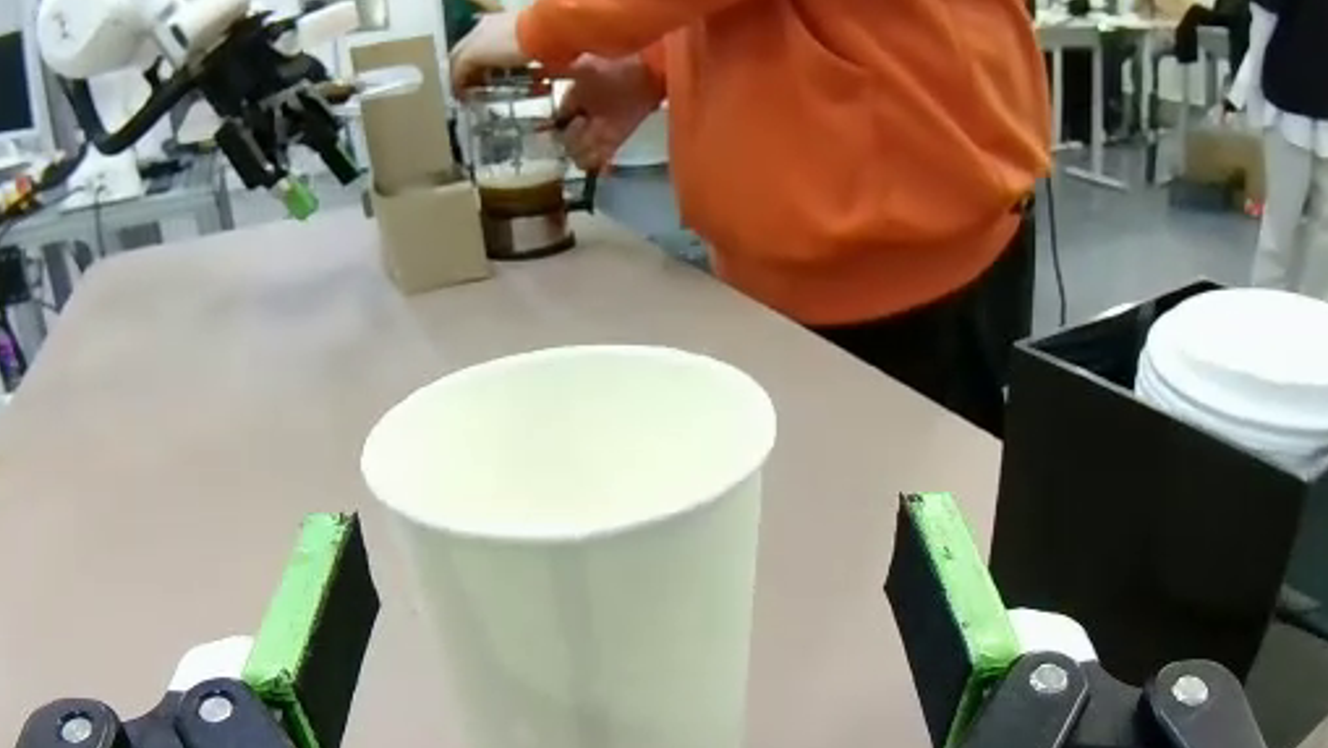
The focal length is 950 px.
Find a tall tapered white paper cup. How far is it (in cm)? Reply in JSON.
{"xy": [576, 553], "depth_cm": 16.5}
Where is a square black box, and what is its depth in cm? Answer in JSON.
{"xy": [1151, 498], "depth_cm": 22.0}
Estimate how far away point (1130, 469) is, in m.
0.23
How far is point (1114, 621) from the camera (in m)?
0.24
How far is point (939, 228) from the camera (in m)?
0.69
